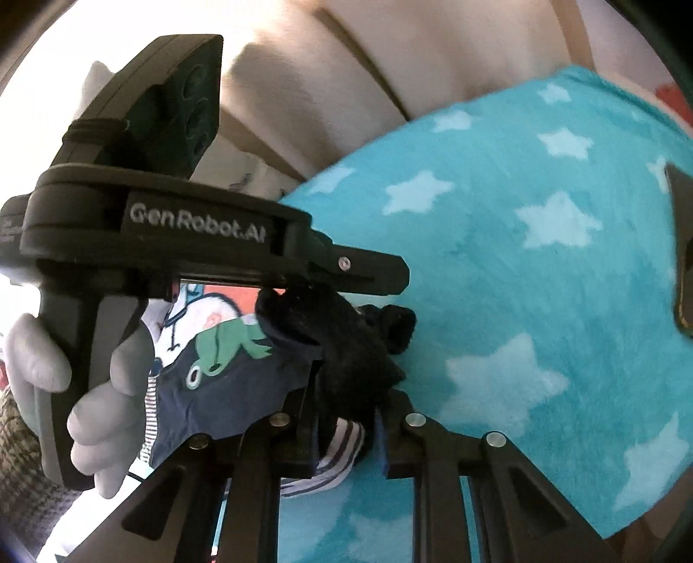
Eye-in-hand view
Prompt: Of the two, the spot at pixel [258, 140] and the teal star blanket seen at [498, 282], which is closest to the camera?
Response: The teal star blanket seen at [498, 282] is closer to the camera.

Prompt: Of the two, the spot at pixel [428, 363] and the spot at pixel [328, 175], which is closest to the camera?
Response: The spot at pixel [428, 363] is closer to the camera.

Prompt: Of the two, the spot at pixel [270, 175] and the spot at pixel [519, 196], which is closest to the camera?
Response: The spot at pixel [519, 196] is closer to the camera.

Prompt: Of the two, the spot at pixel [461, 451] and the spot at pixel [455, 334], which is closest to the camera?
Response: The spot at pixel [461, 451] is closer to the camera.

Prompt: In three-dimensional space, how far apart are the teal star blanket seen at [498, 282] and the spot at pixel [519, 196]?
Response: Approximately 8.2 centimetres.

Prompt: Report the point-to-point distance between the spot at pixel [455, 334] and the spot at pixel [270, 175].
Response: Around 29.4 centimetres, point to point.

